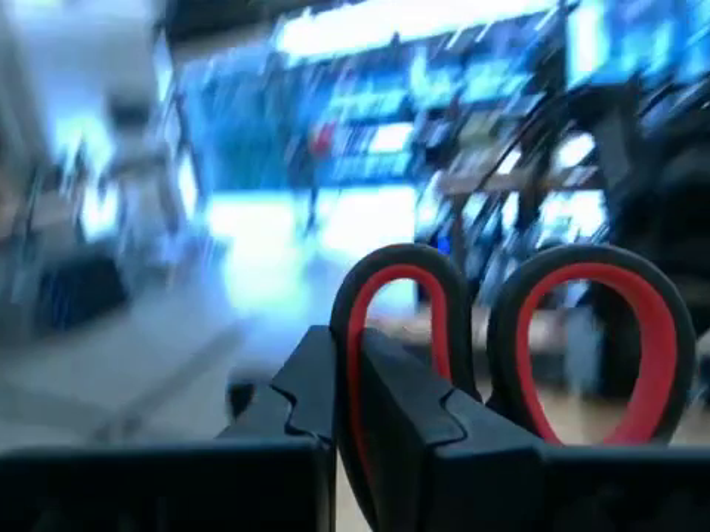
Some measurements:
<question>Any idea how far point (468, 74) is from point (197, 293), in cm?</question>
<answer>The distance is about 252.6 cm.</answer>
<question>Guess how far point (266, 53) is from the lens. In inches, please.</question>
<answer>Approximately 145.4 in.</answer>
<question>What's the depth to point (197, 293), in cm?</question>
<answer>Its depth is about 364.1 cm.</answer>
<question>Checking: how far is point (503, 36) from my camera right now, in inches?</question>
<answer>Close to 127.8 in.</answer>
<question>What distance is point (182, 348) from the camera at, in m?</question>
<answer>Somewhere near 2.799 m.</answer>
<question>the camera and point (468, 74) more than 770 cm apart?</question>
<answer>No.</answer>
